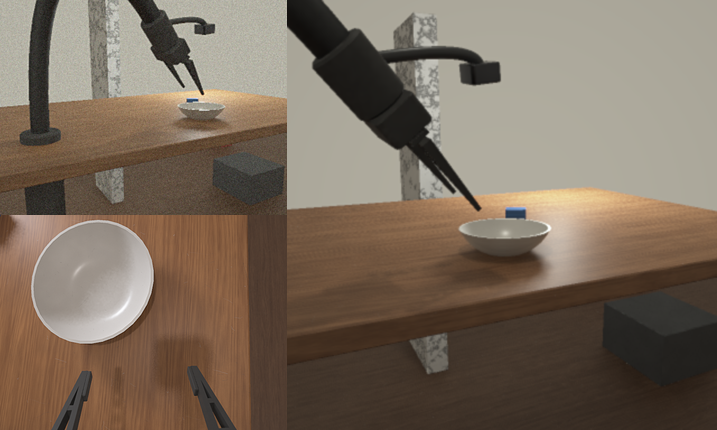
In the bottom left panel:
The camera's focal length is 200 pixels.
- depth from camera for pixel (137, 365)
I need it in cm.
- Its depth is about 23.9cm.
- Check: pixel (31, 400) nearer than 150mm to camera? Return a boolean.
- false
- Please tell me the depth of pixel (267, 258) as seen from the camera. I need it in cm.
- 114.2cm, roughly.
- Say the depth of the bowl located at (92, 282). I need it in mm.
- The bowl located at (92, 282) sits about 260mm away.
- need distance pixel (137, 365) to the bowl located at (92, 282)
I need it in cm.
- Around 11.9cm.
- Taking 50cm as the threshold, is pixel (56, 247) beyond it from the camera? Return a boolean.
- false
